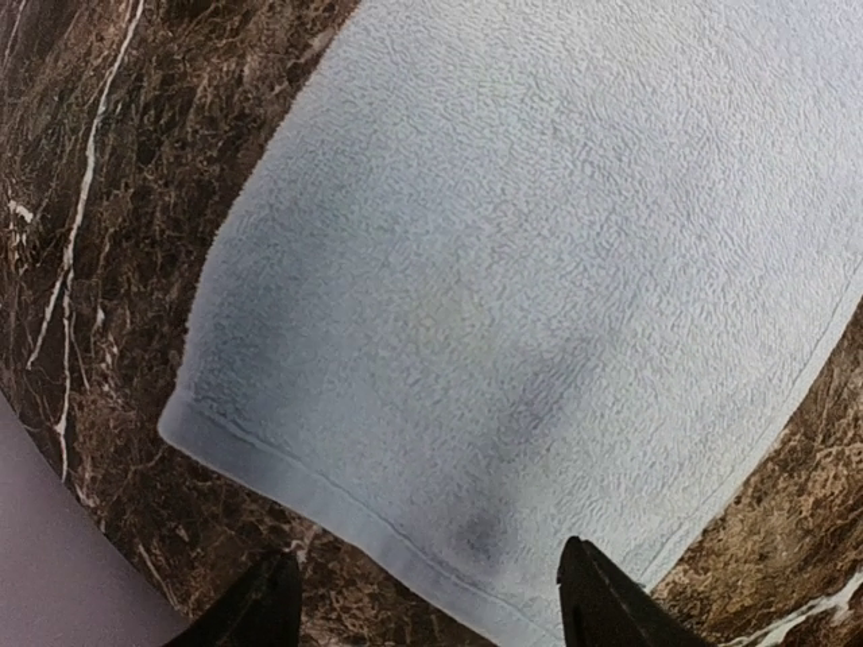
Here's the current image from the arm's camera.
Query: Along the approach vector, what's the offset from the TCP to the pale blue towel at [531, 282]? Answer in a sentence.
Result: For the fingertips to be even with the pale blue towel at [531, 282], the arm must advance 5.1 cm.
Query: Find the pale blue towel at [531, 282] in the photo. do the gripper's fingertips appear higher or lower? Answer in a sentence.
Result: In the photo, the gripper's fingertips appear lower than the pale blue towel at [531, 282].
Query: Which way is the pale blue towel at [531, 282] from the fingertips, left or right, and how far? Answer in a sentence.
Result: Taken left-right from the claw, the pale blue towel at [531, 282] is located 2.7 cm right.
